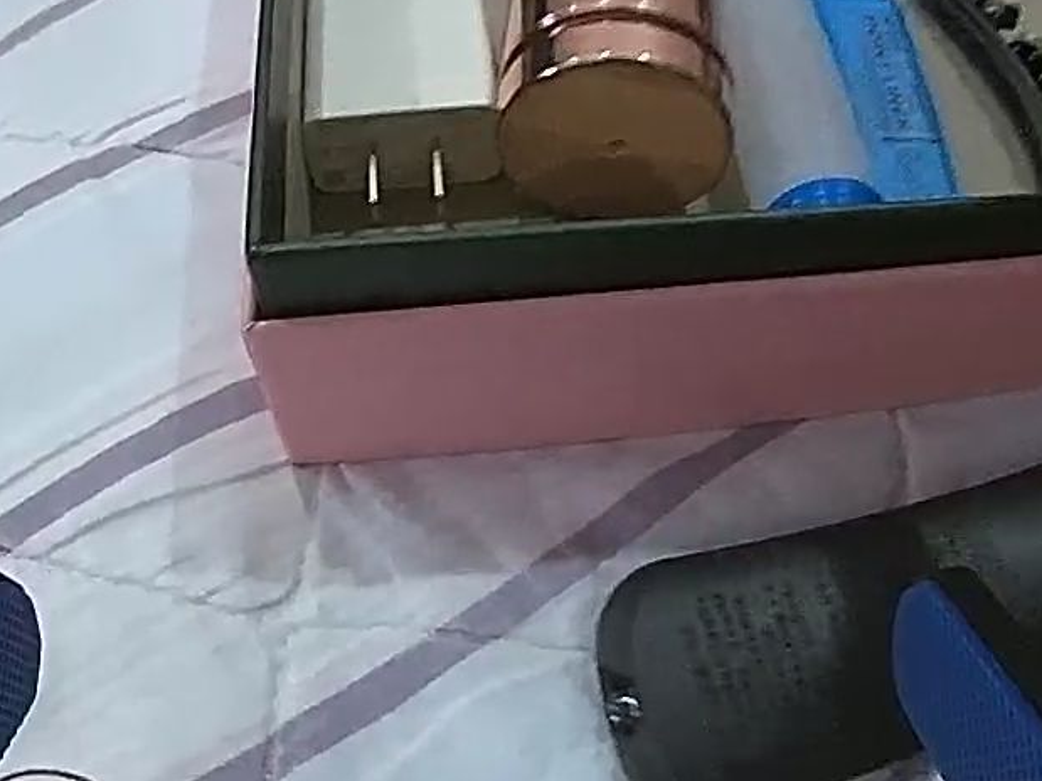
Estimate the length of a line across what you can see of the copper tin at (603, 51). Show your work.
True size ≈ 3.9 cm
Opposite edges: (504, 55), (716, 47)
Apparent size = sqrt((716 - 504)^2 + (55 - 47)^2) = 212 px
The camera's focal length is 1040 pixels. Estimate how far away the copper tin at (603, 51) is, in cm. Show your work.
Depth = focal length * true size / apparent size = 1040 * 3.9 / 212 = 19.1 cm
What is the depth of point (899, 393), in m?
0.181
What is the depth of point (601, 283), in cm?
14.8
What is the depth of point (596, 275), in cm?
14.7
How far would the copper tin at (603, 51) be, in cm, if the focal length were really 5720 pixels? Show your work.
Depth = focal length * true size / apparent size = 5720 * 3.9 / 212 = 105.2 cm
